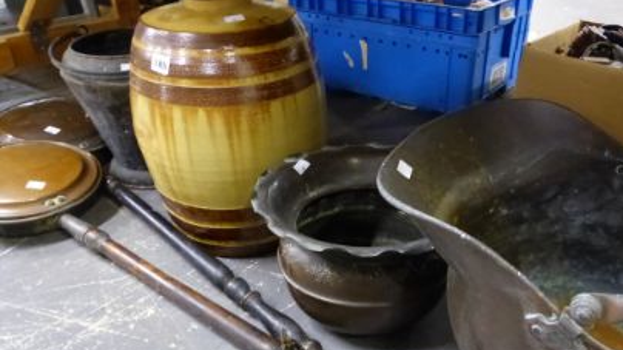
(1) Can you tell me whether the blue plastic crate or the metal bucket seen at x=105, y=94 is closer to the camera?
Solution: the metal bucket
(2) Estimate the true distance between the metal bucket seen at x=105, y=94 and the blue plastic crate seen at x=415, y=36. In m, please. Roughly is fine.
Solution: 0.5 m
